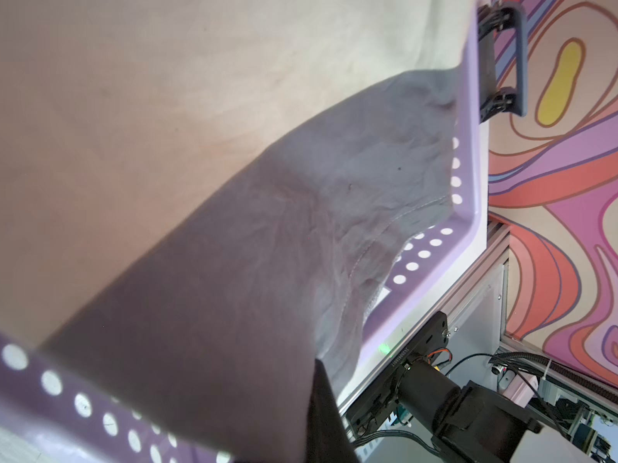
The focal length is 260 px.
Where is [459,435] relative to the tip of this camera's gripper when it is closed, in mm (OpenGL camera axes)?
(157, -144, -176)

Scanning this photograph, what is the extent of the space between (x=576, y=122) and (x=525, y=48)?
0.170 meters

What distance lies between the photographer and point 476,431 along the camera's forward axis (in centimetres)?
26.6

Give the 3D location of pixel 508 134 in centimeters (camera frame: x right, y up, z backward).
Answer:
(29.9, 13.7, -40.2)

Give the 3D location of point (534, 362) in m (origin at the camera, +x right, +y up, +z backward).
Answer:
(0.455, -0.249, -0.549)

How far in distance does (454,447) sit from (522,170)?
37.2 centimetres

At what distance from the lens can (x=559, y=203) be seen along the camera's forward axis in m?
0.397

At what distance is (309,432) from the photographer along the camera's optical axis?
0.065 meters

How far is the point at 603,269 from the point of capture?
397mm

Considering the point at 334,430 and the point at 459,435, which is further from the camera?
the point at 459,435

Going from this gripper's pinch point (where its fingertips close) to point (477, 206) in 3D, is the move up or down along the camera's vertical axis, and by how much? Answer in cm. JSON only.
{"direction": "up", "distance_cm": 6.7}

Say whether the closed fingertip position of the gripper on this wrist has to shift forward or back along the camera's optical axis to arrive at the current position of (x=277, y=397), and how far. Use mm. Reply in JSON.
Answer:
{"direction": "back", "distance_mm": 23}

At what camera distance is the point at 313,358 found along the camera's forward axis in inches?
3.68

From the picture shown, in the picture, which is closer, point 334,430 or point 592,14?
point 334,430

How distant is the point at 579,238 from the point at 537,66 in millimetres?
239

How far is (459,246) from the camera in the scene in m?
0.213

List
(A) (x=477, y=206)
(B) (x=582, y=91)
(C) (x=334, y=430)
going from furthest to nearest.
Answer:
1. (B) (x=582, y=91)
2. (A) (x=477, y=206)
3. (C) (x=334, y=430)

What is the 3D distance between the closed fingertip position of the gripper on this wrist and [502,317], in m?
0.637

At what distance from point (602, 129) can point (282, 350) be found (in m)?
0.453

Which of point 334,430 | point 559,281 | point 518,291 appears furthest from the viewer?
point 518,291

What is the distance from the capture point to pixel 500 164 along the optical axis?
0.432 m

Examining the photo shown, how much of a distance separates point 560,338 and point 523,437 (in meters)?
0.380

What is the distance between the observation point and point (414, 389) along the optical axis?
1.084ft

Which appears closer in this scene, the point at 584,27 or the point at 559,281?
the point at 584,27

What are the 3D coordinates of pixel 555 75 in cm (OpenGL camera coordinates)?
(30.4, 18.1, -33.2)

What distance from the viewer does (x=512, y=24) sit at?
250 mm

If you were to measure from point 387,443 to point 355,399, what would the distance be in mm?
137
